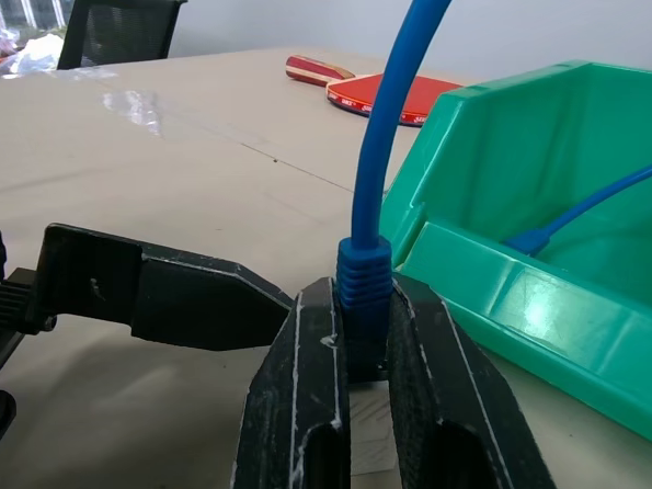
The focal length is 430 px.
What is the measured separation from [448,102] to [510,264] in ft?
0.19

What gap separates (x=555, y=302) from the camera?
11.9 centimetres

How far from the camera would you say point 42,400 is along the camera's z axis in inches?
5.06

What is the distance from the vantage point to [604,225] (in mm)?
220

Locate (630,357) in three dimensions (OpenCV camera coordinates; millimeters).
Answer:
(77, 29, 109)

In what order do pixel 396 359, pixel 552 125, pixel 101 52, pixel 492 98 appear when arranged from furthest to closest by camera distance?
pixel 101 52 → pixel 552 125 → pixel 492 98 → pixel 396 359

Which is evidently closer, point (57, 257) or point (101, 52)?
point (57, 257)

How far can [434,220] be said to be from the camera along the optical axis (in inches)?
5.55

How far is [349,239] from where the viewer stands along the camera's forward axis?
0.282ft

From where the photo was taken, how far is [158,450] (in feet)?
0.39

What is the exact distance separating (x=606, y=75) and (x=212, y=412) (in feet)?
0.80

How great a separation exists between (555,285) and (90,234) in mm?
127

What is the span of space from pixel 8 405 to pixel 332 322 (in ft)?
0.29

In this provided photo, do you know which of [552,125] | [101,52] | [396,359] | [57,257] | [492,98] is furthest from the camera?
[101,52]

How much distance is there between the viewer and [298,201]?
0.820ft

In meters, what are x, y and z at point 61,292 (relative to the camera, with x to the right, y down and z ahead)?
(-0.074, 0.013, 0.118)

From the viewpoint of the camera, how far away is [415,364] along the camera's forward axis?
0.07 metres

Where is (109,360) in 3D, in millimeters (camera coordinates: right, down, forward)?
(-73, 39, 142)

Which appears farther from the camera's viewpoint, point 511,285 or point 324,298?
point 511,285

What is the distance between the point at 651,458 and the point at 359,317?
0.10 metres

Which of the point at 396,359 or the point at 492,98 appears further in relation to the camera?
the point at 492,98

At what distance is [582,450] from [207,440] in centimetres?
10.2

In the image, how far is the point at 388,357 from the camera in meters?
0.09
